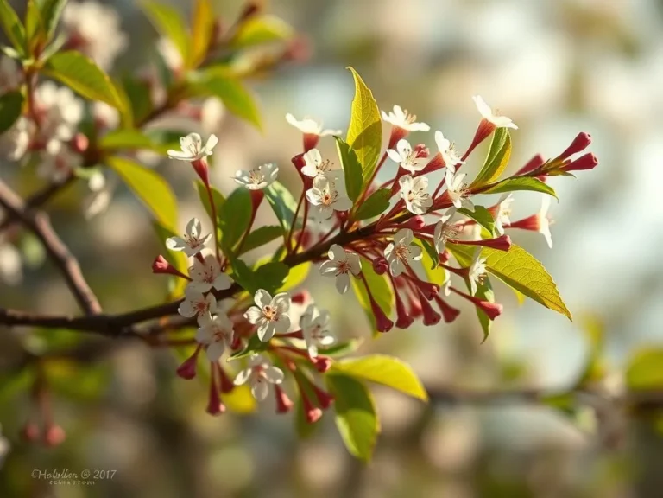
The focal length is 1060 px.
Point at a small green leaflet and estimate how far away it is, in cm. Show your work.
Pixel: (364, 128)
Endpoints: (356, 71), (367, 185)
Apparent size = √((367 - 356)² + (185 - 71)²) = 115 px
Actual size ≈ 3.8 cm
Depth = focal length · actual size / apparent size = 1060 · 3.8 / 115 = 35.0 cm
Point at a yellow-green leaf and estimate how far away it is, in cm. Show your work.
Pixel: (518, 273)
Endpoints: (449, 244), (570, 311)
Apparent size = √((570 - 449)² + (311 - 244)²) = 138 px
Actual size ≈ 4.5 cm
Depth = focal length · actual size / apparent size = 1060 · 4.5 / 138 = 34.6 cm
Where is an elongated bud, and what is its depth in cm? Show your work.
Pixel: (489, 243)
Endpoints: (452, 241), (510, 243)
Apparent size = √((510 - 452)² + (243 - 241)²) = 58 px
Actual size ≈ 1.8 cm
Depth = focal length · actual size / apparent size = 1060 · 1.8 / 58 = 32.9 cm
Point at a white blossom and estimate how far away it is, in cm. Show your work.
Pixel: (310, 126)
Endpoints: (286, 118), (339, 134)
Apparent size = √((339 - 286)² + (134 - 118)²) = 55 px
Actual size ≈ 1.9 cm
Depth = focal length · actual size / apparent size = 1060 · 1.9 / 55 = 36.6 cm
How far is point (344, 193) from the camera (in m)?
0.350
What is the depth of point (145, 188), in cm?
47.7
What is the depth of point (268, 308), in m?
0.344
